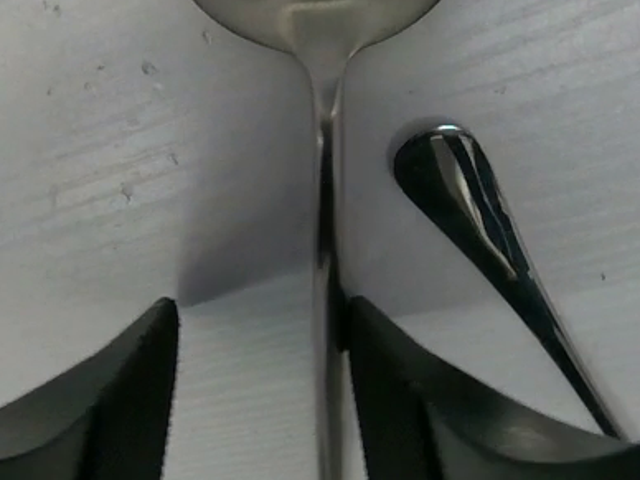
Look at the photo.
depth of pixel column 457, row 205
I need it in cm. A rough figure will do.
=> 13 cm
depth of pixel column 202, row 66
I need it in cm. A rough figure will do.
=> 12 cm
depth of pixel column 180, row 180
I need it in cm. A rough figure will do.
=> 13 cm
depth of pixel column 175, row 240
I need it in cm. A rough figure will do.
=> 14 cm
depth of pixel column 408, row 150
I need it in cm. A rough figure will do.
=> 13 cm
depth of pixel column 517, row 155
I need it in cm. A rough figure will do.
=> 13 cm
